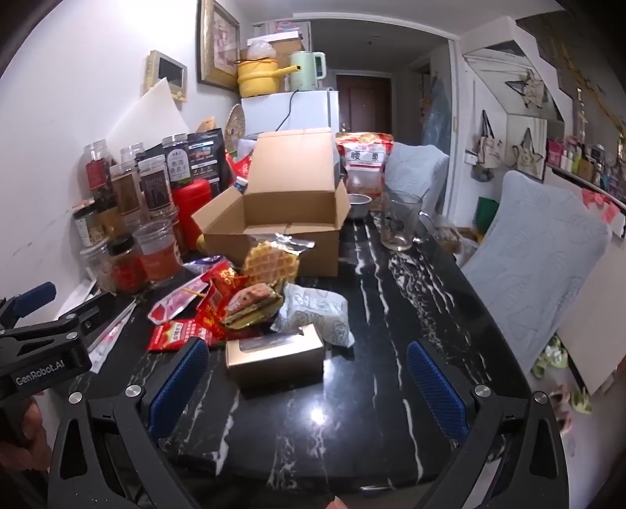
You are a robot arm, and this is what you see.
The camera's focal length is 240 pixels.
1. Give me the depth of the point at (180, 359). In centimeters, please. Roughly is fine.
Roughly 9 cm.
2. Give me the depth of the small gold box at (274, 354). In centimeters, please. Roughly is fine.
Roughly 23 cm.
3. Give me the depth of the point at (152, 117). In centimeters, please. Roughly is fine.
Roughly 49 cm.
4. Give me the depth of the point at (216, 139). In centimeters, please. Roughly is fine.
Roughly 54 cm.
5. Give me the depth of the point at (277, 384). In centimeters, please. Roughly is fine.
Roughly 24 cm.
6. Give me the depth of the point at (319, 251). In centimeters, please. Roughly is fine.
Roughly 39 cm.
